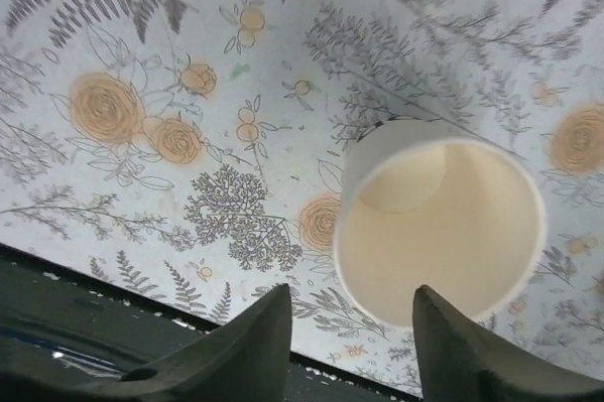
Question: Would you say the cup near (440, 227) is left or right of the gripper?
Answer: That's right.

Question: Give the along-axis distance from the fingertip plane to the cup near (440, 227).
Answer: About 9.0cm.

